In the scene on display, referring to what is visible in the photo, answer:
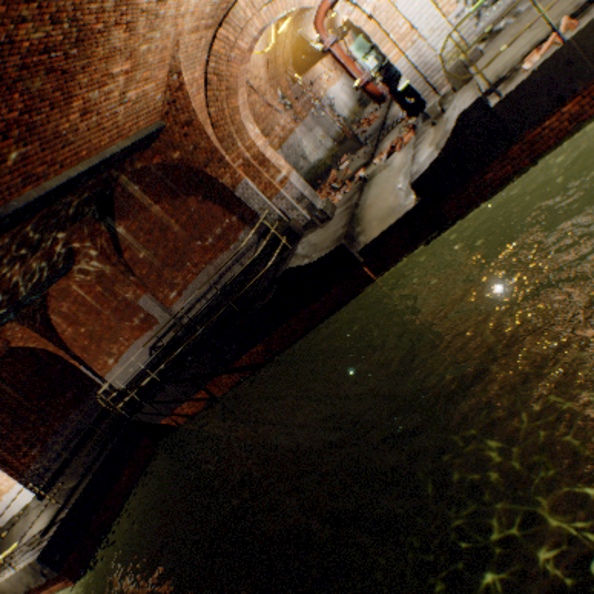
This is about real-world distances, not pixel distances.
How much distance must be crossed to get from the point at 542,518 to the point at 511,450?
150 cm

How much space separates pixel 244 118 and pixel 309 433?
8.27 metres

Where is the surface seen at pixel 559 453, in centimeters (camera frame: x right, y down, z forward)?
(460, 286, 919)

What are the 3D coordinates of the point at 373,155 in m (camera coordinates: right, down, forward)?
(2.18, -4.18, 16.17)

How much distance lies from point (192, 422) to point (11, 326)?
661cm

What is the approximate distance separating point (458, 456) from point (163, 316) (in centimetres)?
930

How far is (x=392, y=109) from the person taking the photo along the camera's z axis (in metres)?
21.3

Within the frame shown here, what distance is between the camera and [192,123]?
11567 millimetres

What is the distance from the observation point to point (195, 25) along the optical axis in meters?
9.85

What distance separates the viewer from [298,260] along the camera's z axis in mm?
11239

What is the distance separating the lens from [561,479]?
8.88 m

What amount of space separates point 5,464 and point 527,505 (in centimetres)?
1365

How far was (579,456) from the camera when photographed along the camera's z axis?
900 centimetres

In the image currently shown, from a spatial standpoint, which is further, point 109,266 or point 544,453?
point 109,266

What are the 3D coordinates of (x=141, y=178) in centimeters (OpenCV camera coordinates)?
(-424, -311, 1324)

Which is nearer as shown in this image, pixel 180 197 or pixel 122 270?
pixel 180 197

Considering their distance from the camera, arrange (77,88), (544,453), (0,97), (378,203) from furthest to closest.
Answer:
(378,203), (544,453), (77,88), (0,97)

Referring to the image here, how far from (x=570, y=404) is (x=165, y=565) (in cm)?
1083

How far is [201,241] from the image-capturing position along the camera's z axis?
13813 mm

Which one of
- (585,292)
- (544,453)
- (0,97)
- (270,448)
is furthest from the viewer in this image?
(270,448)

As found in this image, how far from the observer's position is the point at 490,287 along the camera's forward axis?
421 inches

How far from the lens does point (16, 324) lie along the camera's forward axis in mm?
14570
